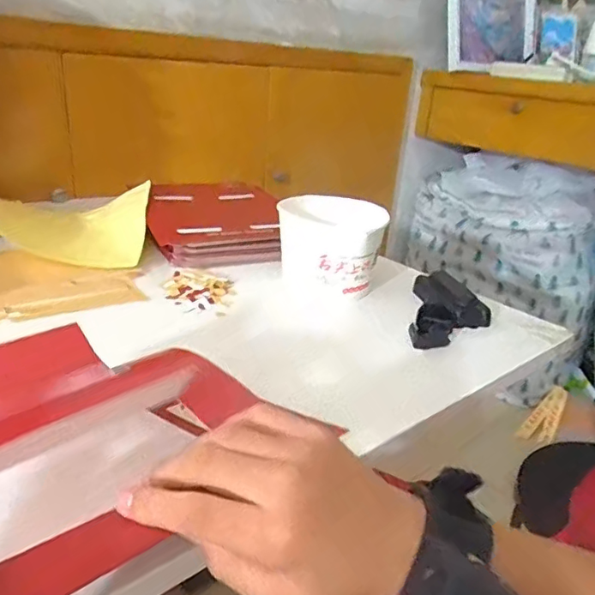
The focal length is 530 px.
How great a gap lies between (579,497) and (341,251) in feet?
1.212

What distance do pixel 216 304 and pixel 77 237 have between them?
23.3 centimetres

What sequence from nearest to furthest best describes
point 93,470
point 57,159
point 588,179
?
1. point 93,470
2. point 57,159
3. point 588,179

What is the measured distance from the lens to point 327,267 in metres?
0.579

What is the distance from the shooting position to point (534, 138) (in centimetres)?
126.9

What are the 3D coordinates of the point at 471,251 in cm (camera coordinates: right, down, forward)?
(43.7, -11.5, 134.3)

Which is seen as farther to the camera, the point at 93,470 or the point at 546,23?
the point at 546,23

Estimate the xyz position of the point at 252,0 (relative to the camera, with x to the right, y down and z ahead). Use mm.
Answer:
(-89, -589, 1059)

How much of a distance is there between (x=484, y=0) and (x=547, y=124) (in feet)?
1.309

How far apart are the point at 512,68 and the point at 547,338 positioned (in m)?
0.976

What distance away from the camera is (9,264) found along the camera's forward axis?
58.4 centimetres

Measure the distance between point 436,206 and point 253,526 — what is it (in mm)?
1326

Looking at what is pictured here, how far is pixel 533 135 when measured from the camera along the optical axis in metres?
1.271

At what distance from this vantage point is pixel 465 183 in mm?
1454

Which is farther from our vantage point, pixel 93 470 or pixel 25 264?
pixel 25 264

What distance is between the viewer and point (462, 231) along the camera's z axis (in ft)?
4.447

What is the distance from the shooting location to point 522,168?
1354mm

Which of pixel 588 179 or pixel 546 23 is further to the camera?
pixel 546 23

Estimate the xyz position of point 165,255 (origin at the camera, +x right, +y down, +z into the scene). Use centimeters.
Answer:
(-16.6, -5.2, 66.8)

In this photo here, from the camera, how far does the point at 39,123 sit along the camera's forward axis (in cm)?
87.0

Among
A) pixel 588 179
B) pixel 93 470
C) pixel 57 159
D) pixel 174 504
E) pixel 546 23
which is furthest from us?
pixel 546 23

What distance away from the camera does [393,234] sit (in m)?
1.554

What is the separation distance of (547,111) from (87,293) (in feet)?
3.512
